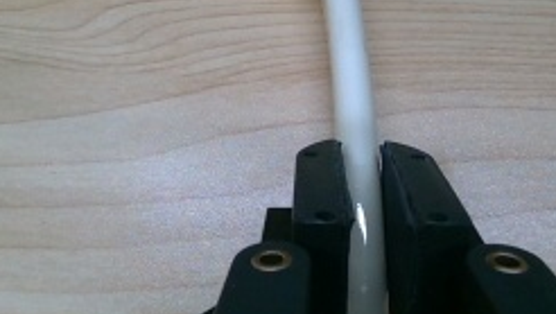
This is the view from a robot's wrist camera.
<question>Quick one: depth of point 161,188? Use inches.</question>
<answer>I'd say 4.8 inches.</answer>
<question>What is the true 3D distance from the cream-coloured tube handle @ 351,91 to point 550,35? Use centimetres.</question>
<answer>That's roughly 7.6 centimetres.</answer>
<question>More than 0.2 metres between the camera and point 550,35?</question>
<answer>No</answer>
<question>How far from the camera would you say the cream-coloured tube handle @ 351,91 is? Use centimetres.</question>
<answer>Depth: 10.6 centimetres.</answer>
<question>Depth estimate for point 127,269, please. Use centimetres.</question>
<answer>11.2 centimetres from the camera.</answer>
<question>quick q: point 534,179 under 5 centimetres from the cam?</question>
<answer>No</answer>
